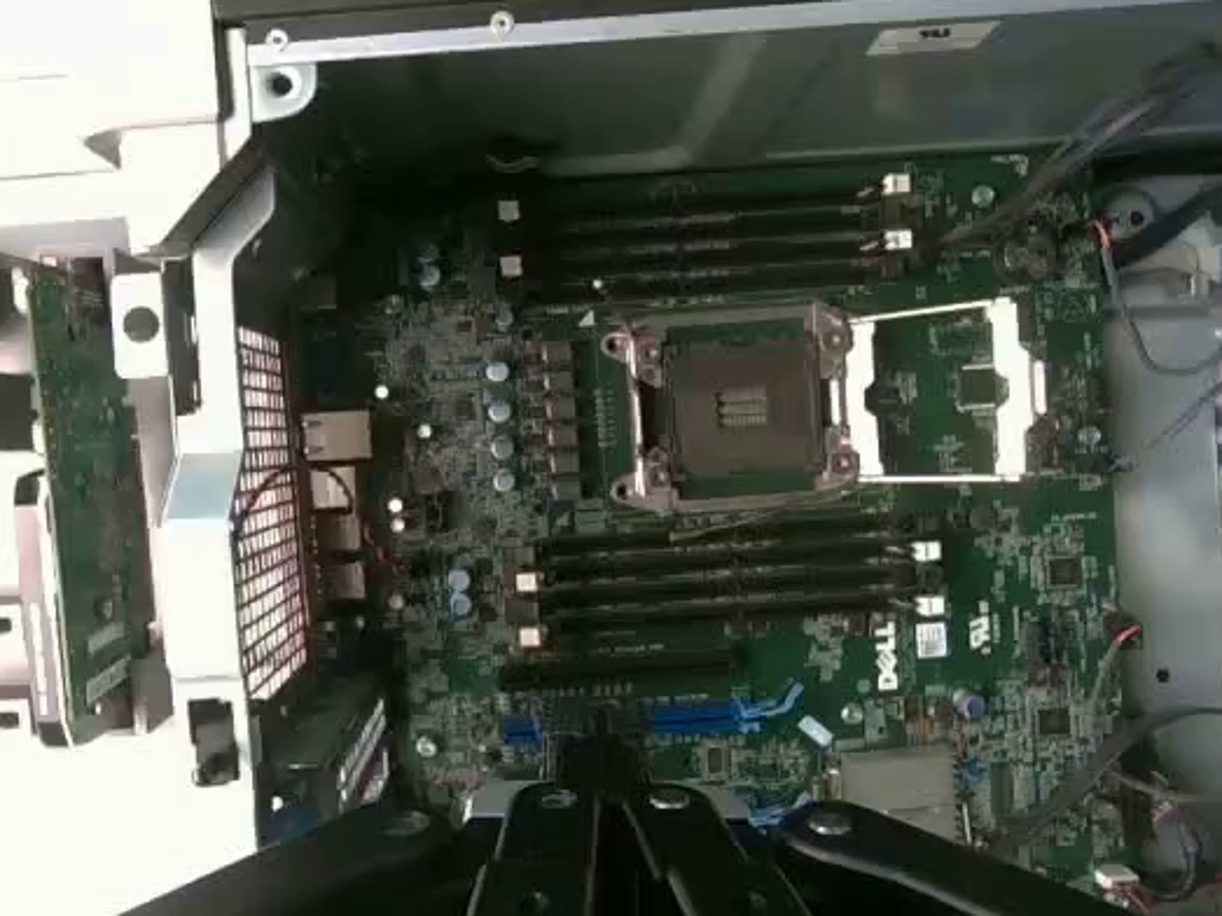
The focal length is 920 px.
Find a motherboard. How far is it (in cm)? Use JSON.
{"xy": [732, 468], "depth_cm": 35.4}
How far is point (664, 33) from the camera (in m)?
0.206
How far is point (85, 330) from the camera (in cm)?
31.7
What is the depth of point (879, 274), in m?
0.347
